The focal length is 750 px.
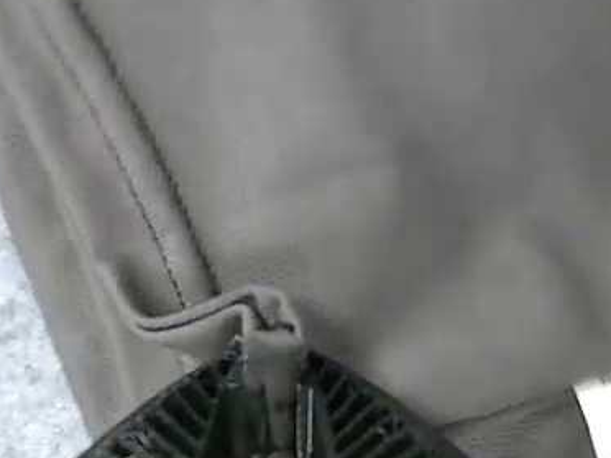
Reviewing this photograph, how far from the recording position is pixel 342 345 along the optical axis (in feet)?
0.427

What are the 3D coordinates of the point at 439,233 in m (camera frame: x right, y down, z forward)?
(0.023, 0.001, 0.129)

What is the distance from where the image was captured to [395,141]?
128mm

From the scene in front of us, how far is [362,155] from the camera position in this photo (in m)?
0.128

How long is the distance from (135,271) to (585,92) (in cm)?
8.3

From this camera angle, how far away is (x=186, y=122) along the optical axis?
0.132m

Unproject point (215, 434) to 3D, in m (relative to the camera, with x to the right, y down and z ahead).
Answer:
(-0.012, 0.029, 0.104)

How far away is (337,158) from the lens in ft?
0.421

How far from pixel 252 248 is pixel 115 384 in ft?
0.121

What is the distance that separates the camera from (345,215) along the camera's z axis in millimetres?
129

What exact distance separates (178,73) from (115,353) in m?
0.052

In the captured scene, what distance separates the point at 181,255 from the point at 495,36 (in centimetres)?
6.6

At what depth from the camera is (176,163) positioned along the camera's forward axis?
13.2cm

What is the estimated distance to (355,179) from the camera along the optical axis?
0.421 feet

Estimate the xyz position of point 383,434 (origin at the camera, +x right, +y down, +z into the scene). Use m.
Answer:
(0.011, 0.028, 0.101)

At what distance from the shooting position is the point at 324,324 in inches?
5.12

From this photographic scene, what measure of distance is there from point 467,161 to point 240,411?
0.057m
